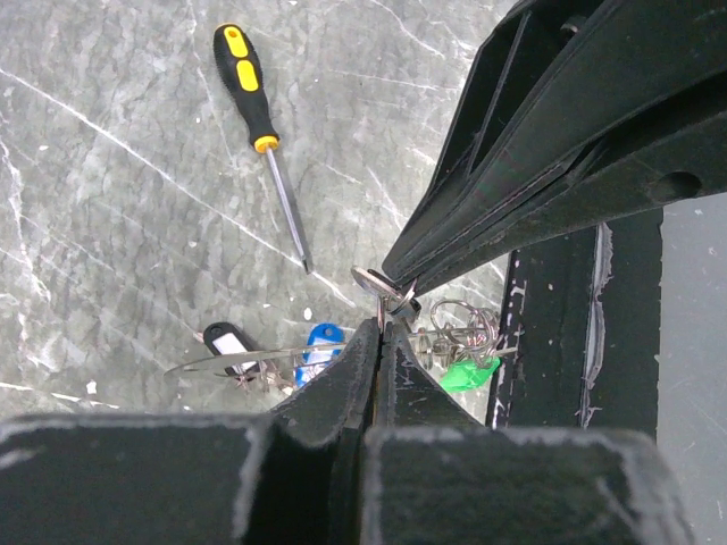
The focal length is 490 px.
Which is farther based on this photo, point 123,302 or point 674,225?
point 674,225

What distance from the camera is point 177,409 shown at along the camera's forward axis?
1.056 ft

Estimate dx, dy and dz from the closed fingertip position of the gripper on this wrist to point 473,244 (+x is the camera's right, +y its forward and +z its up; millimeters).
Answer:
(21, -25, 26)

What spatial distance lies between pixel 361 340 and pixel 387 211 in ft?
0.820

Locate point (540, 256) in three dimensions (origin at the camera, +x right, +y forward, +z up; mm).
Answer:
(134, 360, 12)

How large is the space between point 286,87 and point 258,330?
19.4 cm

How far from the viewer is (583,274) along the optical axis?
0.356 m

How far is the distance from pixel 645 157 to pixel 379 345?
0.071 m

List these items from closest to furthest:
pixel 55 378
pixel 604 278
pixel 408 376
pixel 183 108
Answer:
1. pixel 408 376
2. pixel 55 378
3. pixel 604 278
4. pixel 183 108

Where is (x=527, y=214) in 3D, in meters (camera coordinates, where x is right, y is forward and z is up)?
(0.038, 0.111, 0.014)

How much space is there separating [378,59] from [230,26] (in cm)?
11.7

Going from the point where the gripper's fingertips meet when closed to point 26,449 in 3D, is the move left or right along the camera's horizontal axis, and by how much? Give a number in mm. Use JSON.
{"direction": "left", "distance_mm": 30}

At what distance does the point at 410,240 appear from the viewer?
0.462ft

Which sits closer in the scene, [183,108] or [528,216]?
[528,216]

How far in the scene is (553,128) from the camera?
96 millimetres

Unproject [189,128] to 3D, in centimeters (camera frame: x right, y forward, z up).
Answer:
(-13.0, 37.9, 10.8)

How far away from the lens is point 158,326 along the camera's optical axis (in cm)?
33.6

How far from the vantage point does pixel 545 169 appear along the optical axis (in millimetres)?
103

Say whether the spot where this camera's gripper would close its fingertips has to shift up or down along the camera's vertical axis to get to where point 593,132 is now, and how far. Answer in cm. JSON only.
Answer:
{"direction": "up", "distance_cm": 4.6}

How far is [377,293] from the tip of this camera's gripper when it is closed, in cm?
1.3

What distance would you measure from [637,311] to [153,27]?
436 mm

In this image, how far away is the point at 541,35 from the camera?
0.390 feet

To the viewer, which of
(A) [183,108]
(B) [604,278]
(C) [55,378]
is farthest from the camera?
(A) [183,108]

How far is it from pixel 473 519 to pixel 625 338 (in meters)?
0.362

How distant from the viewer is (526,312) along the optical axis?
0.347m

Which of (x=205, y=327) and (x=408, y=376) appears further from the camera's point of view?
(x=205, y=327)

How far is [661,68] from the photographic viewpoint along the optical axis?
0.076 meters
